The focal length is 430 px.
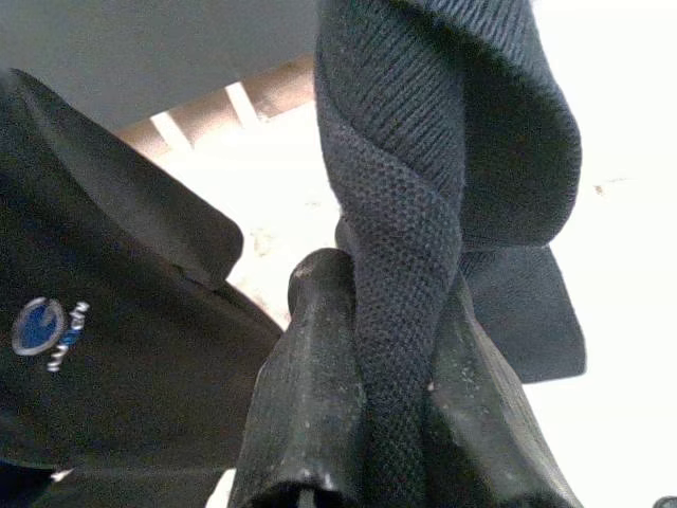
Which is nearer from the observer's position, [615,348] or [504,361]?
[504,361]

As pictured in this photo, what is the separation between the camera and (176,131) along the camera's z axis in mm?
1096

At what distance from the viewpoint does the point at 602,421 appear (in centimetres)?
69.2

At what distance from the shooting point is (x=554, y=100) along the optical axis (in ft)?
0.213

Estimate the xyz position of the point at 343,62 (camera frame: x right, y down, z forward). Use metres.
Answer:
(0.000, -0.028, 0.061)

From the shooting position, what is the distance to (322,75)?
66mm

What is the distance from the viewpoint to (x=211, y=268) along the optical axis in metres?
0.420

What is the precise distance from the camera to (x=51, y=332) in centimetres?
29.8

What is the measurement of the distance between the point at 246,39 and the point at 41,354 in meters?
0.757

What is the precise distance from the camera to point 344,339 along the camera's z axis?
6.3 cm

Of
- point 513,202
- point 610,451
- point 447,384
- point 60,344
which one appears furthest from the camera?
point 610,451

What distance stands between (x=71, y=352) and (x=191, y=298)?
0.384 ft

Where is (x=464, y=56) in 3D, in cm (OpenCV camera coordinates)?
(1.8, -2.9, 6.1)

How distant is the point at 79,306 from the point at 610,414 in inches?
30.49

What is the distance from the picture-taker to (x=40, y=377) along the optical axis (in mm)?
293

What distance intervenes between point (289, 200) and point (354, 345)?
3.161 feet

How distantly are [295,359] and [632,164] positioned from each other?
1.070 m

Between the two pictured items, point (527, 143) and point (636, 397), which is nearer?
point (527, 143)

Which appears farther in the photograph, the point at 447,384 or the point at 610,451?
the point at 610,451

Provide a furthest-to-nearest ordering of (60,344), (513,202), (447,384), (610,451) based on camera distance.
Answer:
(610,451), (60,344), (513,202), (447,384)

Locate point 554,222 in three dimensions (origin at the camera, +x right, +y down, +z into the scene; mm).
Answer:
(41, -7, 81)

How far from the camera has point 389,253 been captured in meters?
0.059

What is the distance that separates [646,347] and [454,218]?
2.831 ft
